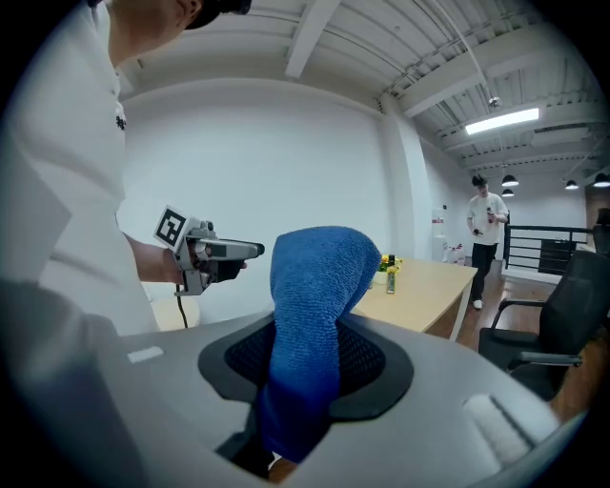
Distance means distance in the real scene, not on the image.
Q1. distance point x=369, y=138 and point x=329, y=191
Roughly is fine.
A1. ~101 cm

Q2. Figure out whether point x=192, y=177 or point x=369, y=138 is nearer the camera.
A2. point x=192, y=177

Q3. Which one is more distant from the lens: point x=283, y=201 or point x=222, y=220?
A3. point x=283, y=201

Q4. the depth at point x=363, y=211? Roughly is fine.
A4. ~149 cm

